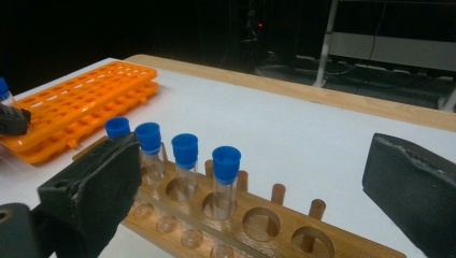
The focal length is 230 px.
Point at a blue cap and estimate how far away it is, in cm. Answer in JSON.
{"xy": [225, 154], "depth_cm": 13.9}
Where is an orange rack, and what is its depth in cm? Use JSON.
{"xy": [71, 108], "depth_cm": 34.1}
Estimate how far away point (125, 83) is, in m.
0.40
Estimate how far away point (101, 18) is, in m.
1.28
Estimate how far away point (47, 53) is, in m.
1.07
